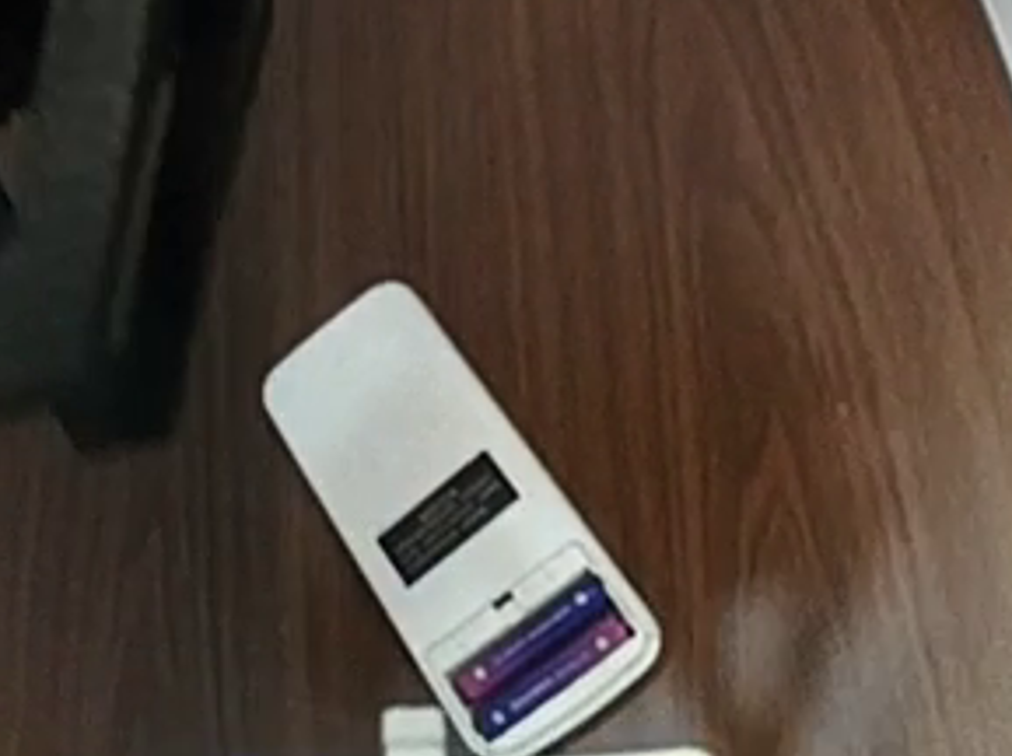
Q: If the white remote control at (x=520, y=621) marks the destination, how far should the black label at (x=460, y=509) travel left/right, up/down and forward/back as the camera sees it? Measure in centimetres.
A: 1.4 cm to the right, 2.5 cm down and 1.6 cm back
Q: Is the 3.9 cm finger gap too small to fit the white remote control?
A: yes
